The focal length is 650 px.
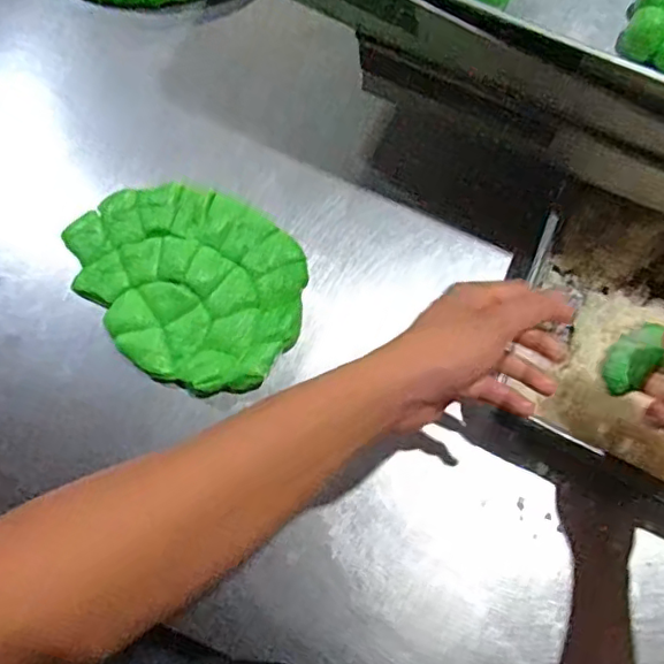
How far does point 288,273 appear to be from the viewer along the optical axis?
57.9cm

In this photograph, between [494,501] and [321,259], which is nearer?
[494,501]

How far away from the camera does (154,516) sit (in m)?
0.308

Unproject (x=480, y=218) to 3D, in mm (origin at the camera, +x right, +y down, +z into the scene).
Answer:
(140, -104, 600)

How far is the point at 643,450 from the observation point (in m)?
0.476

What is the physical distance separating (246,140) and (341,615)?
1.429ft

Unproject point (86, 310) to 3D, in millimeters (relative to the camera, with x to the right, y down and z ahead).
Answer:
(-209, -16, 596)

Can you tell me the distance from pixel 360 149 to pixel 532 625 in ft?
1.482

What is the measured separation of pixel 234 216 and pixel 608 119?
323mm

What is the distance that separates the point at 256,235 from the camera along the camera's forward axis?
589 millimetres

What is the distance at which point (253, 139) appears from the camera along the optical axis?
0.644 meters

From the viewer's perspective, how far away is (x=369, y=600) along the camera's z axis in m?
0.509

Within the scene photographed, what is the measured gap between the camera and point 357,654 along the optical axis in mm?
495

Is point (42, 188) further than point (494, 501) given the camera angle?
Yes

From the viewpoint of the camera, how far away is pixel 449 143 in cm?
58.8

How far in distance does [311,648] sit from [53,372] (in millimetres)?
315

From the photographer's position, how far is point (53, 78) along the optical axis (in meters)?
0.675

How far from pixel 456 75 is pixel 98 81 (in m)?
0.343

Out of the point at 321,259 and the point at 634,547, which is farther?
the point at 321,259

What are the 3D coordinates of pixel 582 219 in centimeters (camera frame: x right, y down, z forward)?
(22.1, -9.8, 55.5)

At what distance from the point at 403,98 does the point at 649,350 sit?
310 mm

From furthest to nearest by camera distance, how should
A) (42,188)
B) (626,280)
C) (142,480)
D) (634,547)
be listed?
(42,188), (626,280), (634,547), (142,480)

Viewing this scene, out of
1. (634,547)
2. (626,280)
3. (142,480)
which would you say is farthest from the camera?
(626,280)
